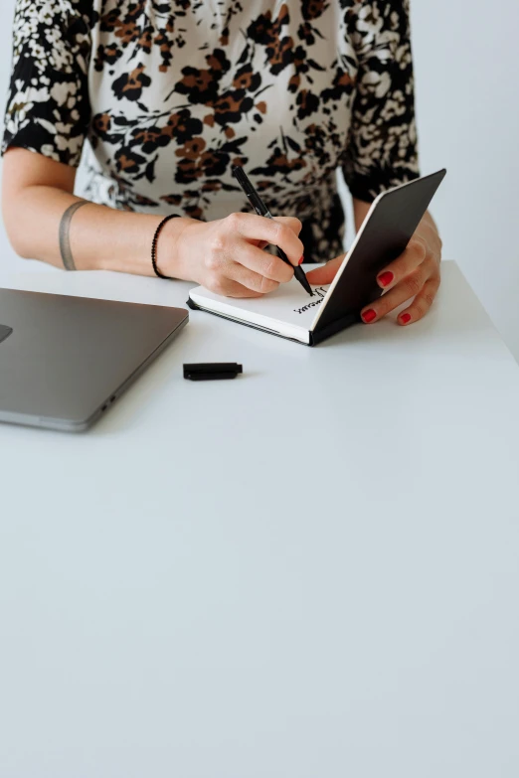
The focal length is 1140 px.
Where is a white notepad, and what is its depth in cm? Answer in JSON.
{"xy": [347, 279], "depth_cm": 87.0}
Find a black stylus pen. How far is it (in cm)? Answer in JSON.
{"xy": [267, 214], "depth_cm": 96.2}
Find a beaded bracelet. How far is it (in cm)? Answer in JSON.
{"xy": [155, 246], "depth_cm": 101.6}
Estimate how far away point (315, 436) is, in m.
0.78
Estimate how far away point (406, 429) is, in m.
0.79
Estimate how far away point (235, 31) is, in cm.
120.0
